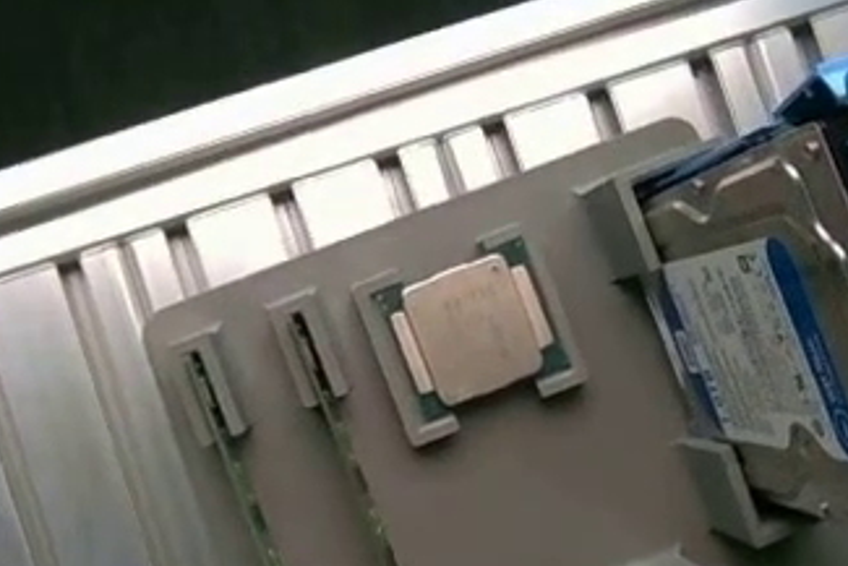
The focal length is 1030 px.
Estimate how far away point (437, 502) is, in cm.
35.6
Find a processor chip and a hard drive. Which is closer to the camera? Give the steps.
Processor chip: pixel (470, 329), depth: about 34.6 cm
Hard drive: pixel (817, 301), depth: about 24.0 cm
Depths: 24.0 < 34.6
Answer: hard drive
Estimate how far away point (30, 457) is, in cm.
36.2
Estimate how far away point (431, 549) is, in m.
0.35
